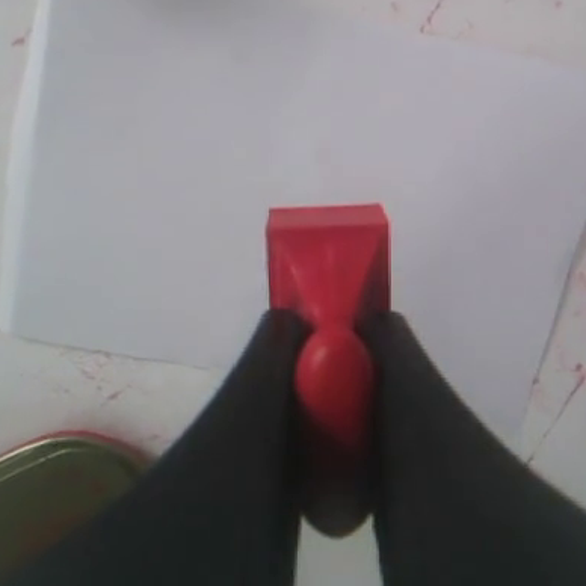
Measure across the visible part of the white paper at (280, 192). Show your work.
Physical size ≈ 15.2 cm
Endpoints: (15, 136), (571, 255)
Size in the image = sqrt((571 - 15)^2 + (255 - 136)^2) = 569 px
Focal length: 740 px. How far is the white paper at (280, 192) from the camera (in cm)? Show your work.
Depth = focal length * physical size / size in the image = 740 * 15.2 / 569 = 19.8 cm
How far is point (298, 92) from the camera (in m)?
0.195
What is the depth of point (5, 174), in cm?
19.8
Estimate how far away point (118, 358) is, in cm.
20.8
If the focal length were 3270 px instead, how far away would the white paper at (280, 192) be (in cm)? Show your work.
Depth = focal length * physical size / size in the image = 3270 * 15.2 / 569 = 87.4 cm
